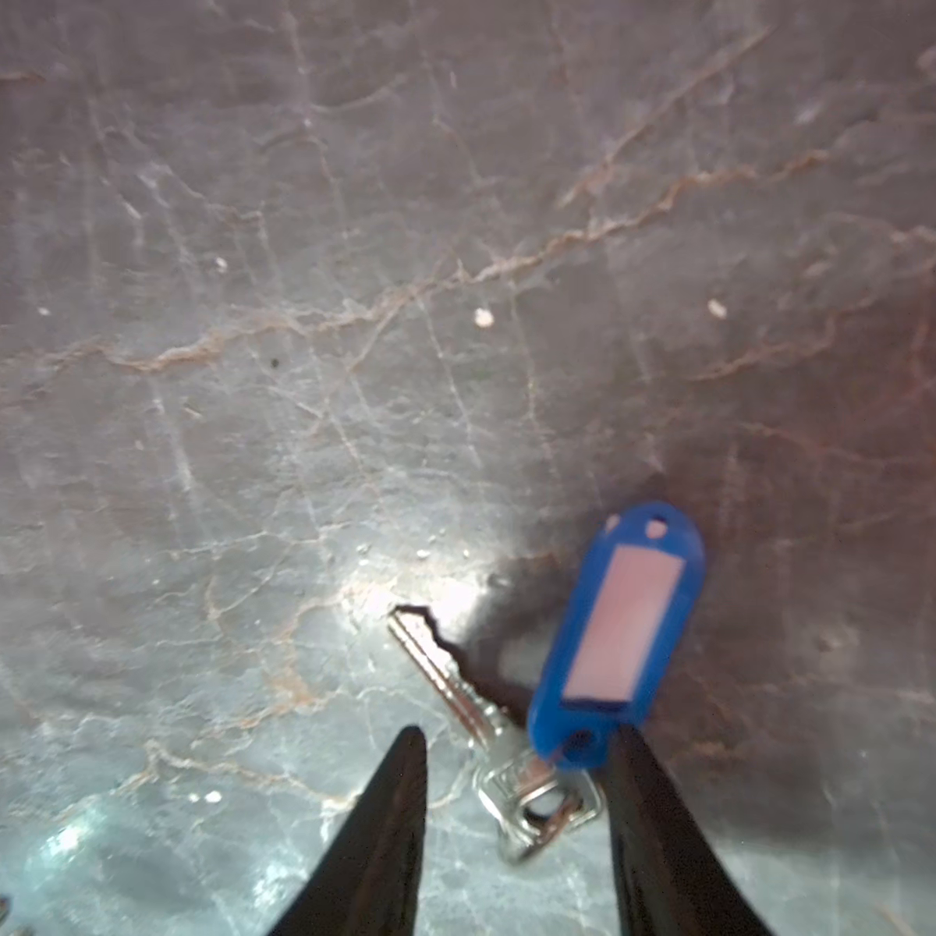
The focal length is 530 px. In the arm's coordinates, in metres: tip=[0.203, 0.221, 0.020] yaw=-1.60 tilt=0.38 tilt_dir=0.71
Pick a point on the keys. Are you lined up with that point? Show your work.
Keys: pixel (623, 633)
Spot straight below the gripper: (521, 737)
Offset right in the image: about 0.018 m
Offset up in the image: about 0.022 m
Image right, in the arm's axes = (cos(yaw), sin(yaw)) = (cos(-1.60), sin(-1.60)) = (-0.029, -1.000)
Image up, in the arm's axes = (-sin(yaw), cos(yaw)) = (1.000, -0.029)
Move = offset right * image right + offset up * image up = 0.018 * (-0.029, -1.000) + 0.022 * (1.000, -0.029) = (0.021, -0.019) m
Goal = tip + move = (0.203, 0.221) + (0.021, -0.019) = (0.224, 0.202) m
Length of the move = sqrt(0.021^2 + (-0.019)^2) = 0.028 m
Lined up (within 0.02 m)? 0.028 >= 0.02, so no
